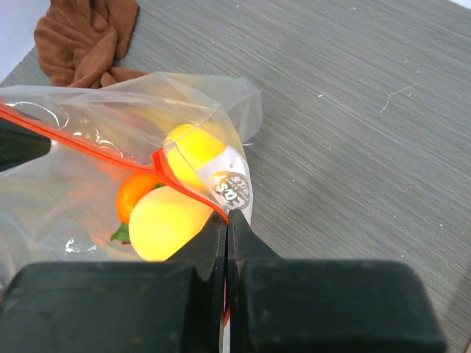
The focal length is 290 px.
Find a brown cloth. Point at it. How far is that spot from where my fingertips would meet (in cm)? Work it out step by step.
Where the fingertips would meet: at (227, 214), depth: about 14.9 cm
Brown cloth: at (81, 34), depth: about 46.4 cm
Forward = object depth - fingertip depth = 46.4 - 14.9 = 31.5 cm
Right of the fingertips: about -24.2 cm
Down from the fingertips: about -25.3 cm
Total distance = sqrt(forward^2 + right^2 + down^2) = sqrt(31.5^2 + (-24.2)^2 + (-25.3)^2) = 47.1 cm
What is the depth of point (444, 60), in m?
0.37
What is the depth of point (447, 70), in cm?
36.9
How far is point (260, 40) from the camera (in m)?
0.43
